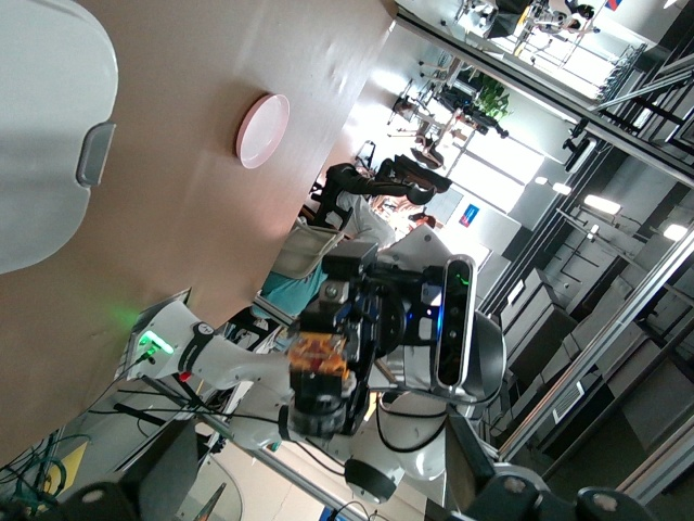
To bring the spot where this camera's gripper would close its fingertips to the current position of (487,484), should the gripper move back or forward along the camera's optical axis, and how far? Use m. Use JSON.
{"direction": "back", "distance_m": 0.056}

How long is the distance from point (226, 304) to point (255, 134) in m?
0.732

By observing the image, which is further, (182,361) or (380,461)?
(182,361)

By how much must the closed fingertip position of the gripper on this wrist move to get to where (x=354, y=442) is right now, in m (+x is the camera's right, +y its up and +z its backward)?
(0.016, -0.229, -0.524)

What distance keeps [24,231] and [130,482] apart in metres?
0.356

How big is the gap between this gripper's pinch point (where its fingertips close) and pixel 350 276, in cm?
13.4

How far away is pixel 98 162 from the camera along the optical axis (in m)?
0.401

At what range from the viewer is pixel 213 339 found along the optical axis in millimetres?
1025

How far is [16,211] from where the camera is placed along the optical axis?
0.353m

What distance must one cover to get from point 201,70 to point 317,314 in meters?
0.600

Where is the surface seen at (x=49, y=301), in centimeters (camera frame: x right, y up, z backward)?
(-48.5, -5.8, -67.1)

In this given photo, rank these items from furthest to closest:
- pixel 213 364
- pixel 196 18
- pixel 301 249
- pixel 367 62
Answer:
pixel 301 249 > pixel 367 62 > pixel 213 364 > pixel 196 18

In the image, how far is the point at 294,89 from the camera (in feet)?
3.426

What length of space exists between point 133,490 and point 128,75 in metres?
0.610

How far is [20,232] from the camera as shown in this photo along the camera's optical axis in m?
0.368

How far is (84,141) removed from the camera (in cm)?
37.7

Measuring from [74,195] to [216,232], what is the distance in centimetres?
70.5

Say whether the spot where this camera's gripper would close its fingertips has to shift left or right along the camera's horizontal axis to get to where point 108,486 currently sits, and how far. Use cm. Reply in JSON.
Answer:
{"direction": "left", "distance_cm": 5.2}

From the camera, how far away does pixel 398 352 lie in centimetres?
35.8

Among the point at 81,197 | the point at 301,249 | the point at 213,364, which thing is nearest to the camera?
the point at 81,197

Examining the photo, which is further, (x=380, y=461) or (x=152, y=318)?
(x=152, y=318)

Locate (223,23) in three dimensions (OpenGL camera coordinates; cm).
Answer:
(-20.6, 39.4, -68.0)

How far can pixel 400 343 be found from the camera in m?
0.346

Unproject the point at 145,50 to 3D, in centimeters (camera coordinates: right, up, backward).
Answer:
(-28.1, 29.5, -57.3)

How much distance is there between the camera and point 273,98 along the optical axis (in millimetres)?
946

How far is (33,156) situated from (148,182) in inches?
16.05

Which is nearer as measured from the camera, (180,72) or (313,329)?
(313,329)
